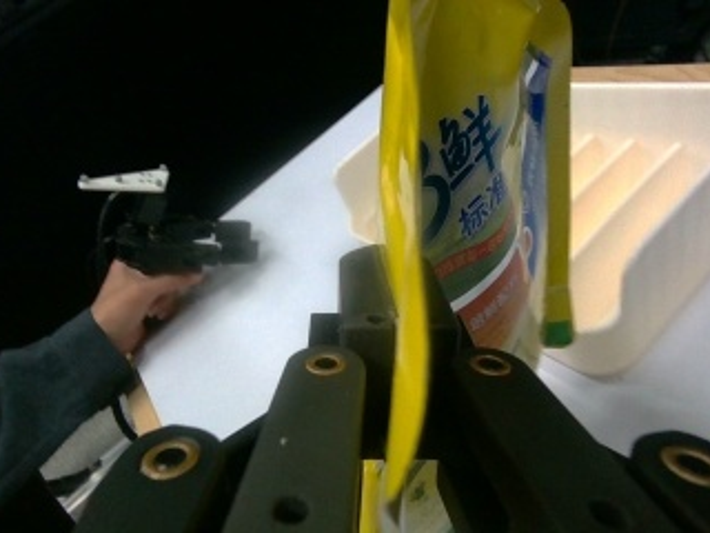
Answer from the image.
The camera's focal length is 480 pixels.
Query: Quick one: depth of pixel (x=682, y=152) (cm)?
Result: 27.9
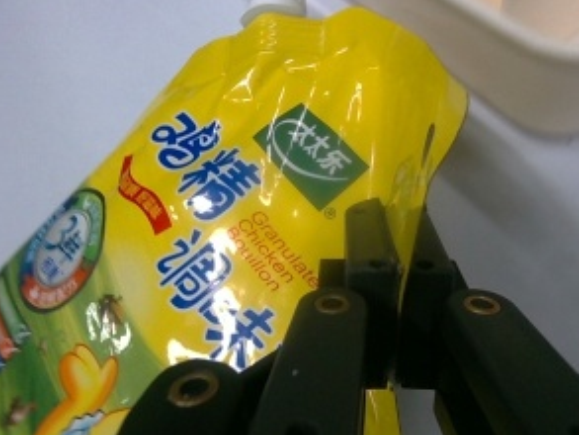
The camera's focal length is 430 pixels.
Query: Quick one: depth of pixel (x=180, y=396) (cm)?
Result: 5.9
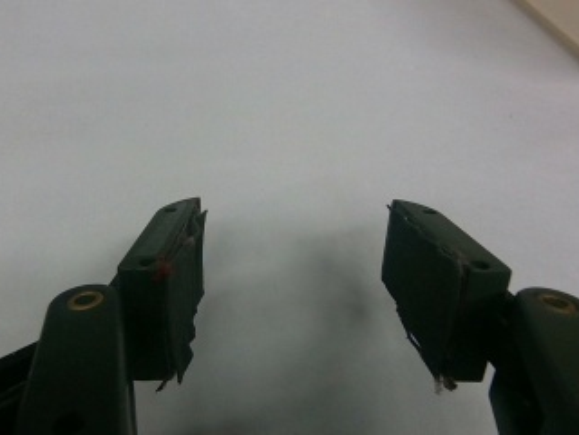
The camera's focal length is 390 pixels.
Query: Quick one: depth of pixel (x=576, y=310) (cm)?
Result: 6.7
